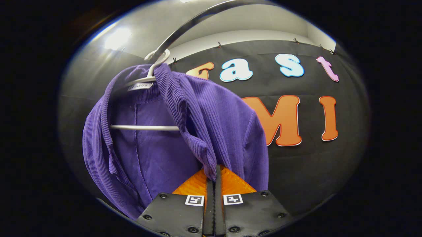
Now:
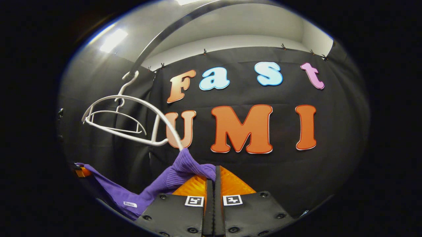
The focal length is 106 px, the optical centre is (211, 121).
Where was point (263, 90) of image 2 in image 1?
[288, 81]
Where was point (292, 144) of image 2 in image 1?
[318, 136]
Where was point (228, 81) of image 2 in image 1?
[251, 72]
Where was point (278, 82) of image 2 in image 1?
[300, 73]
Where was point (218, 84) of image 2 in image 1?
[241, 75]
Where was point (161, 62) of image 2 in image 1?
[172, 57]
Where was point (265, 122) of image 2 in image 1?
[293, 113]
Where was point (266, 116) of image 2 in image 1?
[294, 106]
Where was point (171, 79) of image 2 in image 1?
[187, 73]
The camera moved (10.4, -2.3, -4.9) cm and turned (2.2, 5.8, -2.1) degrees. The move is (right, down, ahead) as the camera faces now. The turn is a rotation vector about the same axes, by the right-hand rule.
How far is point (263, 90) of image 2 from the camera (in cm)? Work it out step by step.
In image 1: (288, 81)
Lens distortion: too large to triangulate
Estimated depth ≈ 60.9 cm
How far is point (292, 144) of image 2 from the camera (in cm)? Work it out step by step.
In image 1: (318, 136)
Lens distortion: too large to triangulate
Estimated depth ≈ 48.8 cm
